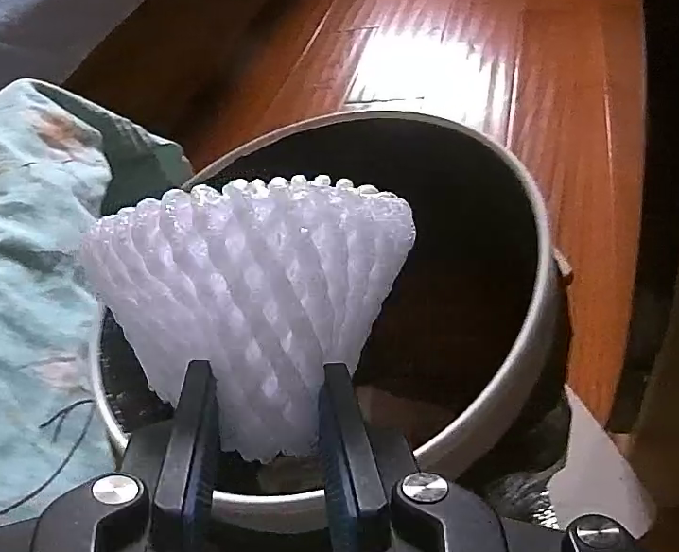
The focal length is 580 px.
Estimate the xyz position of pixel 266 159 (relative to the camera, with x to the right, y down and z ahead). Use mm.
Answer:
(-39, -62, 305)

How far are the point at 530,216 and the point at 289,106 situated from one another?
1.010 metres

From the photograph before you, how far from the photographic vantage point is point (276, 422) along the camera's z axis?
0.109 meters

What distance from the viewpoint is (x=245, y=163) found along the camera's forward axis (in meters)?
0.305

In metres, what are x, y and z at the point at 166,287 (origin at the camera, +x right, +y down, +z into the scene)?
(-0.034, 0.003, 0.111)

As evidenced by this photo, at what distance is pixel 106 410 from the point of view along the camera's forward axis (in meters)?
0.213

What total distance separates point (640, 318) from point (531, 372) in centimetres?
16.2

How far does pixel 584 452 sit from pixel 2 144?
45.9 centimetres

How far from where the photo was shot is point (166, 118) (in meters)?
1.142

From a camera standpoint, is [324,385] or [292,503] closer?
[324,385]

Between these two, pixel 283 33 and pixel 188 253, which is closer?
pixel 188 253

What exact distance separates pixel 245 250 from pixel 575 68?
1.014 meters

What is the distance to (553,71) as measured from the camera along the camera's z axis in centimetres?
95.9

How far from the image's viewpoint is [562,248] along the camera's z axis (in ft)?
2.414

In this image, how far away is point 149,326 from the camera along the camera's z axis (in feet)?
0.370

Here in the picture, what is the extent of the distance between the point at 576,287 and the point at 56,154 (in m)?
0.600

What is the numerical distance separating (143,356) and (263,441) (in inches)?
1.21

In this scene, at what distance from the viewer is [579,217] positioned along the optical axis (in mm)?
753

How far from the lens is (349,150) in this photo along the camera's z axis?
0.300 metres

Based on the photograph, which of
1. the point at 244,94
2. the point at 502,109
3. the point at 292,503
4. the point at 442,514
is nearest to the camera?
the point at 442,514

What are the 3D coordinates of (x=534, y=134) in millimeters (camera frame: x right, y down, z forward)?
(317, -218, 878)

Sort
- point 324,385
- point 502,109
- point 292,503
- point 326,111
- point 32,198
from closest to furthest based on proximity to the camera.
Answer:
point 324,385 < point 292,503 < point 32,198 < point 502,109 < point 326,111

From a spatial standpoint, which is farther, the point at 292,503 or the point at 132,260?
the point at 292,503
